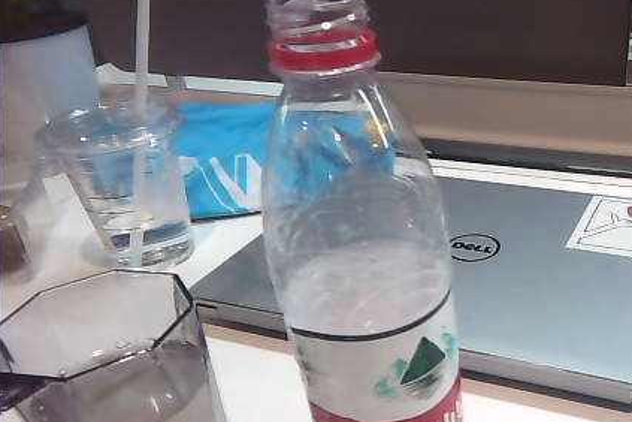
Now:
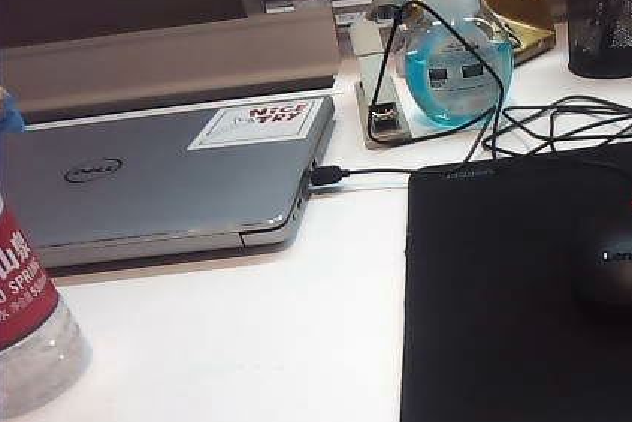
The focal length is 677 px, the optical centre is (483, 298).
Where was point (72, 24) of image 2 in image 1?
[454, 59]
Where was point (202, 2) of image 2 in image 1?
[585, 62]
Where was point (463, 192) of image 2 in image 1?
out of view
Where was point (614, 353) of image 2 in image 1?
out of view
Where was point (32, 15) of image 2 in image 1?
[421, 44]
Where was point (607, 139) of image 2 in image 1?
out of view
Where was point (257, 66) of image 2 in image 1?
[621, 137]
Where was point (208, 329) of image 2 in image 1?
out of view
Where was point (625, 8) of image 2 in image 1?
out of view
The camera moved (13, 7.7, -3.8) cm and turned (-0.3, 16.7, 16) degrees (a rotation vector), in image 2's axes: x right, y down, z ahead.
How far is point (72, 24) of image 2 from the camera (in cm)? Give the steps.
Match in image 1: (454, 59)
Lens distortion: small
With the camera's turn undone = (454, 59) rotated by (0.3, -16.7, -16) degrees = (178, 85)
Parallax in x = 178 - 72 = 106 px
Pixels from centre = 178 - 483 = -305 px
Depth = (focal length * move right - pixels from centre * move ahead) / parallax = (677 * 13 - (-305) * (-3.8)) / 106 = (8801 - 1159) / 106 = 7642 / 106 = 72.1 cm
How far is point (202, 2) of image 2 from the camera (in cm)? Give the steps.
Match in image 1: (585, 62)
Lens distortion: small
With the camera's turn undone = (585, 62) rotated by (0.3, -16.7, -16) degrees = (318, 63)
Parallax in x = 318 - 202 = 116 px
Pixels from centre = 318 - 483 = -165 px
Depth = (focal length * move right - pixels from centre * move ahead) / parallax = (677 * 13 - (-165) * (-3.8)) / 116 = (8801 - 627) / 116 = 8174 / 116 = 70.5 cm
